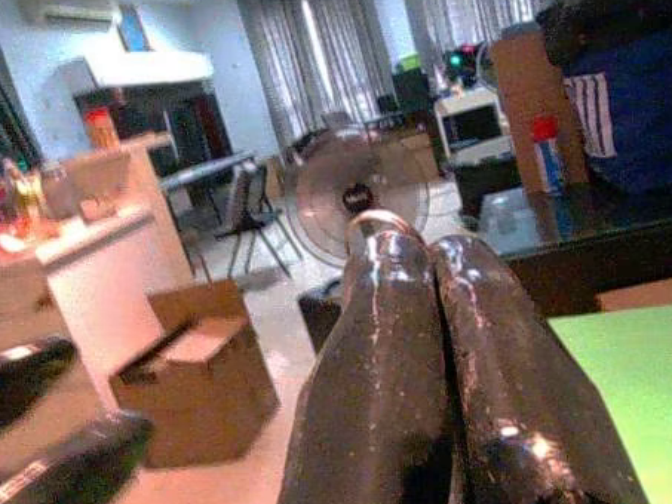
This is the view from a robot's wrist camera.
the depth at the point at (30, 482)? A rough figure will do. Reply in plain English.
Along the camera's viewing axis, the point at (30, 482) is 17 centimetres out.

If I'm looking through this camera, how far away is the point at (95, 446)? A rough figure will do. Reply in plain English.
From where the picture was taken, the point at (95, 446) is about 18 centimetres away.

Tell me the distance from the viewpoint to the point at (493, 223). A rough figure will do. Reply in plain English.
The scene depth at the point at (493, 223) is 119 centimetres.

